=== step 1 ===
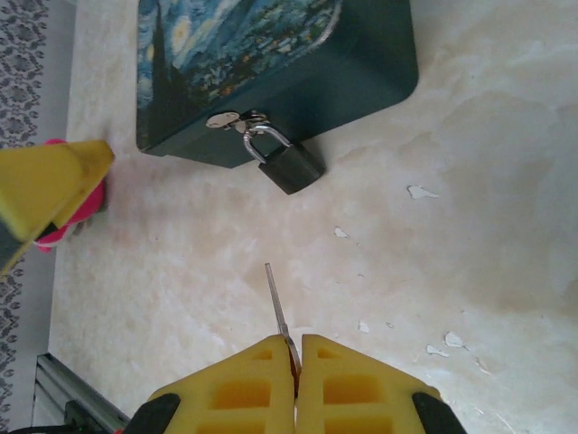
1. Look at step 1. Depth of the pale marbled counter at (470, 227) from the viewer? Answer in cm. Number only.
16.2
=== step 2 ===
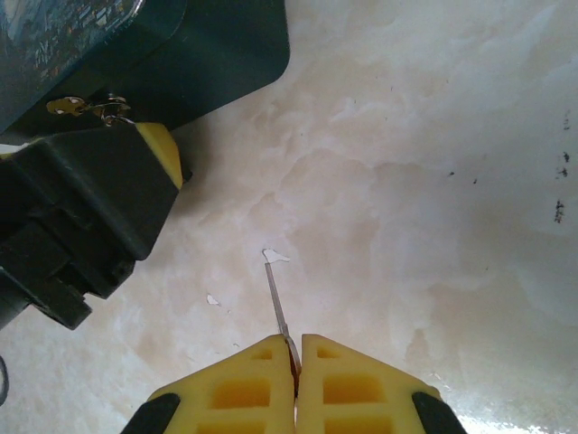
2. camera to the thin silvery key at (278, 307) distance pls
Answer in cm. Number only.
17.0
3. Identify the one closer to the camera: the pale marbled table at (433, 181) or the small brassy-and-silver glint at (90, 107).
pale marbled table
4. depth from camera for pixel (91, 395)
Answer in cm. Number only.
28.9
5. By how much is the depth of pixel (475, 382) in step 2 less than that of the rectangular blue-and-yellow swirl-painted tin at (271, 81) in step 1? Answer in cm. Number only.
3.8
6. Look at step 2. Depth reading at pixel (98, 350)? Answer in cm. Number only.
28.2
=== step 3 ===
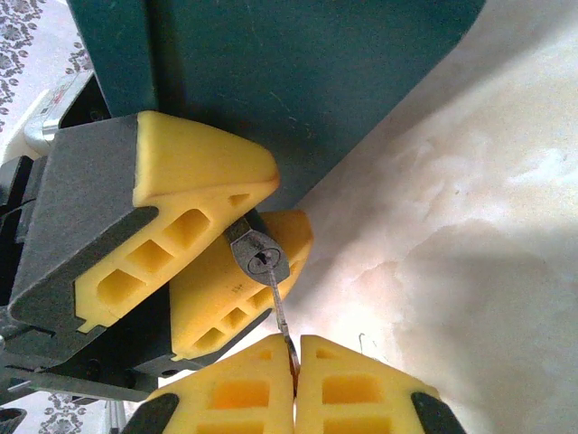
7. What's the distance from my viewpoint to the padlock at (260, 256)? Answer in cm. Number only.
10.6
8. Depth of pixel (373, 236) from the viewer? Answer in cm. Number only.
13.5
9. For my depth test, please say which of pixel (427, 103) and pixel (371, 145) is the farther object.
pixel (371, 145)
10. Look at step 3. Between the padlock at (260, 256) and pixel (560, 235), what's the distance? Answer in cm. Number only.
7.5
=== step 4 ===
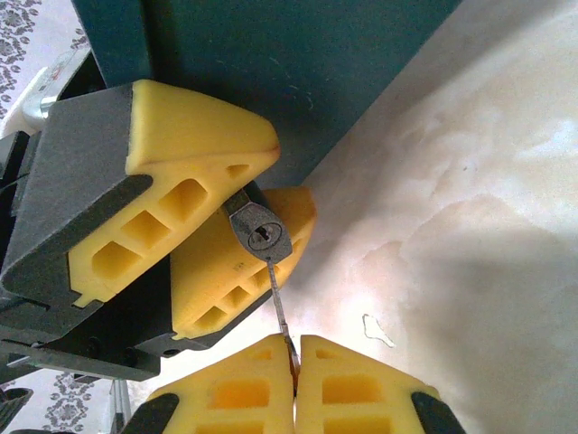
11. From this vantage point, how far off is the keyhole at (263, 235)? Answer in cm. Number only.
10.5
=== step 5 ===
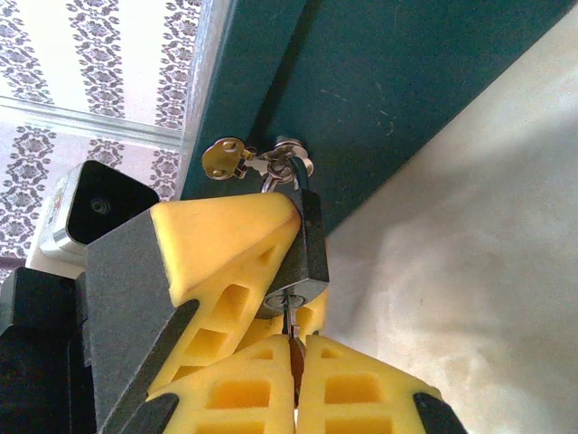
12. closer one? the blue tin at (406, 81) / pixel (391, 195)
blue tin at (406, 81)
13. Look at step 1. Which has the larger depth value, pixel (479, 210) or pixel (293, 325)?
pixel (293, 325)
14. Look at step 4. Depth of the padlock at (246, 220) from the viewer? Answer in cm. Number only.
9.8
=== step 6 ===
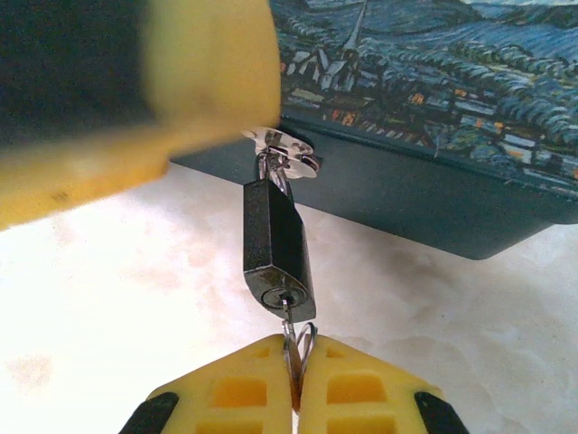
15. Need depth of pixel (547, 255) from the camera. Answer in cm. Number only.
14.2
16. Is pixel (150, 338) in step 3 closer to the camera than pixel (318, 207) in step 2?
Yep.
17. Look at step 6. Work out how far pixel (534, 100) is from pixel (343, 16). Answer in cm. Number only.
5.3
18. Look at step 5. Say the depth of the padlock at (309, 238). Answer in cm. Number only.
9.6
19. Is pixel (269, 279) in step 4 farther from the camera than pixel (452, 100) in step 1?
Nope.
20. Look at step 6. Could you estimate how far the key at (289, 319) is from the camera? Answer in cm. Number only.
8.5
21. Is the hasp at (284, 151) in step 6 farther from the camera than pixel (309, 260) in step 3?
Nope.
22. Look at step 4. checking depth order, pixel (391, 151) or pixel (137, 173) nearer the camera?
pixel (137, 173)
